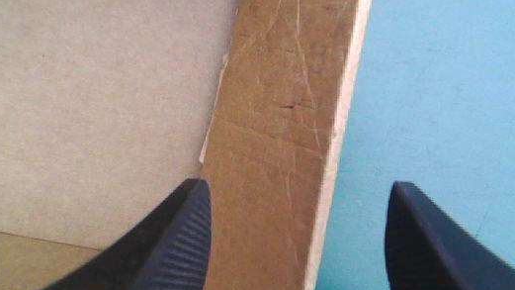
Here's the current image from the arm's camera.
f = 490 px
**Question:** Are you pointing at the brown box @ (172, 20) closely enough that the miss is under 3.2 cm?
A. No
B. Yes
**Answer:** A. No

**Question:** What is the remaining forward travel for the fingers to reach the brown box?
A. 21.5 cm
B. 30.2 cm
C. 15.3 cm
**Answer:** C. 15.3 cm

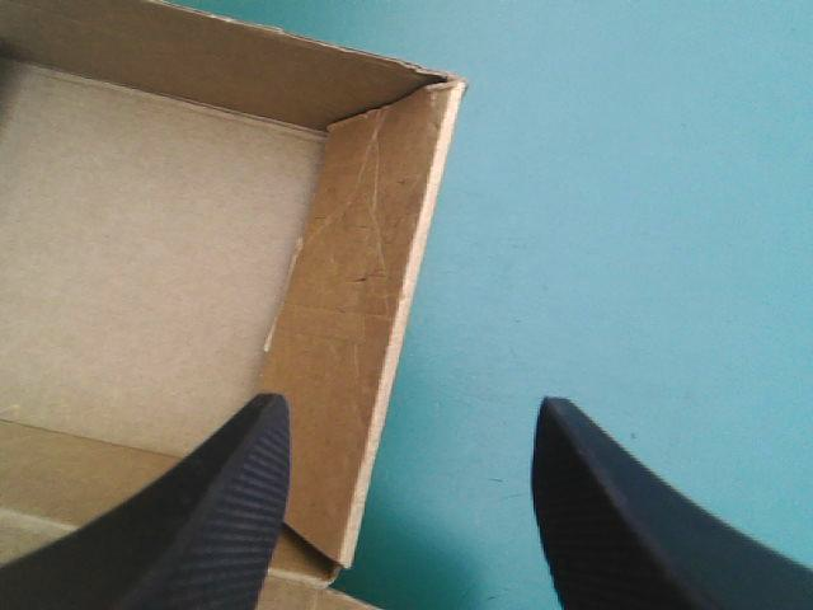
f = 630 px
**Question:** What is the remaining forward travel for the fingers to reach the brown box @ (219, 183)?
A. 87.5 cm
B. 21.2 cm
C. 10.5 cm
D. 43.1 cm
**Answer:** B. 21.2 cm

